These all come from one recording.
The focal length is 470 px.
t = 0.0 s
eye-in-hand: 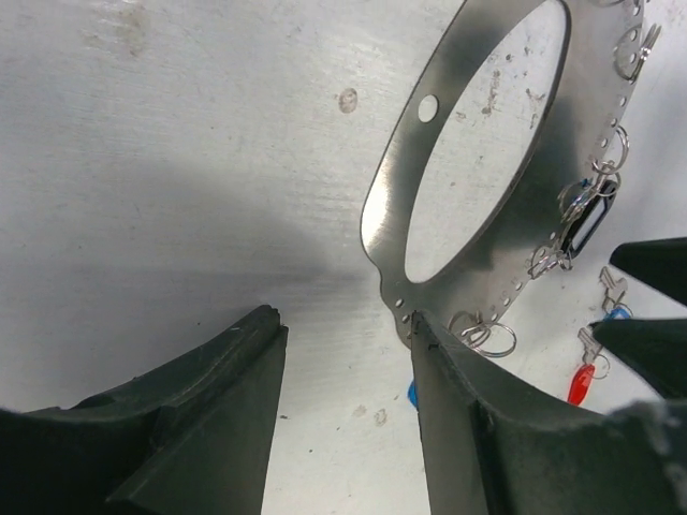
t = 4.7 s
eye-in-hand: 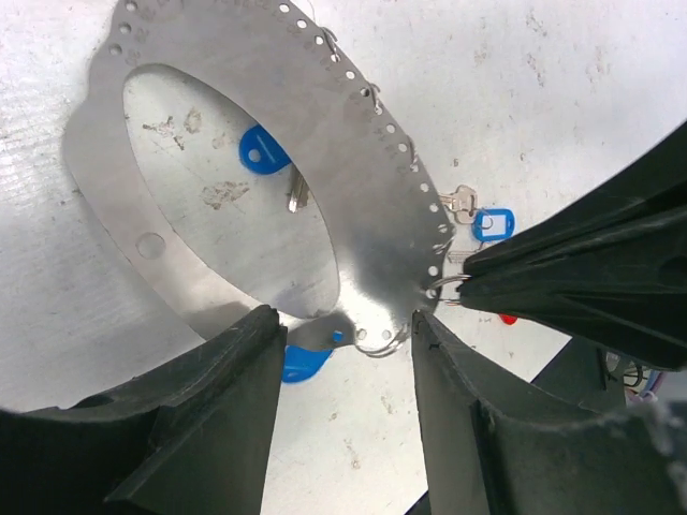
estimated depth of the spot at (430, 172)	28.5 cm
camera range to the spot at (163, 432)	6.3 cm
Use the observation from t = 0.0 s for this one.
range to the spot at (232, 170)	12.4 cm
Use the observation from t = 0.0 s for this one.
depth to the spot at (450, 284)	19.9 cm
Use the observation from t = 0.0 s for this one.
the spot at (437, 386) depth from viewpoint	9.4 cm
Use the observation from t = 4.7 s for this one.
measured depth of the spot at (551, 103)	36.4 cm
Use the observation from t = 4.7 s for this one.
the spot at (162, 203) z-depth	19.1 cm
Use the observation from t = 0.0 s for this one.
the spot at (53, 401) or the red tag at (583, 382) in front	the spot at (53, 401)
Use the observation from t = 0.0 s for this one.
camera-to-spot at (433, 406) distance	9.8 cm
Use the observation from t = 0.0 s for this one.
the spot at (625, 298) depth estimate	32.1 cm
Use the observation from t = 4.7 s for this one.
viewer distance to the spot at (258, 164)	21.3 cm
